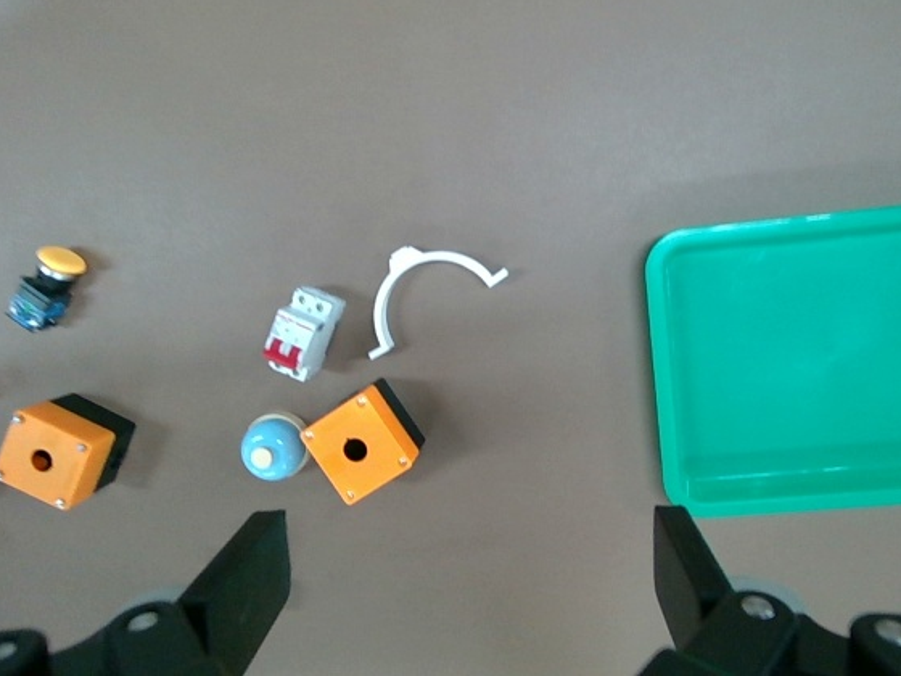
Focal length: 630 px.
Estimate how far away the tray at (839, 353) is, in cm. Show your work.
Real size ≈ 26.1 cm
Edges: (832, 215), (855, 505)
Apparent size = √((855 − 832)² + (505 − 215)²) = 291 px
Distance = focal length × real size ÷ apparent size = 630 × 26.1 ÷ 291 = 56.5 cm
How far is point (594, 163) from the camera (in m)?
0.562
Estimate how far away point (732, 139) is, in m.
0.550
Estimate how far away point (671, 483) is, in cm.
56.7
